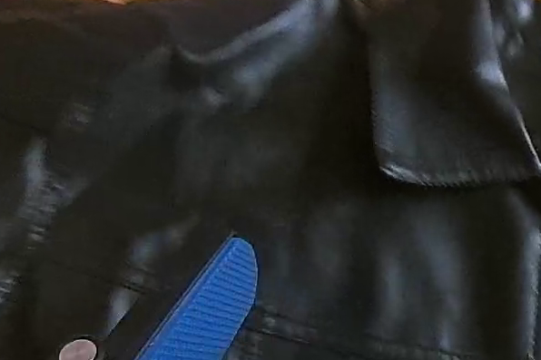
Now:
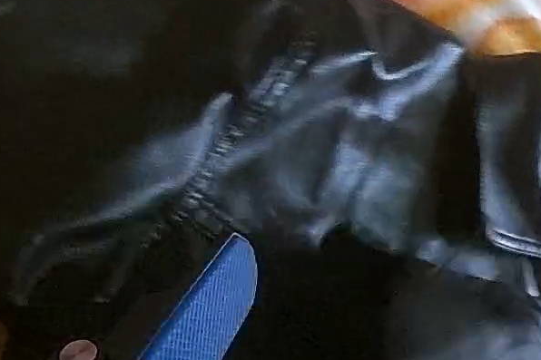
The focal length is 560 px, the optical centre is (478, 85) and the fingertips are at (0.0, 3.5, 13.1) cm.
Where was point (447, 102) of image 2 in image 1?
[339, 54]
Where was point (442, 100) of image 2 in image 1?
[331, 55]
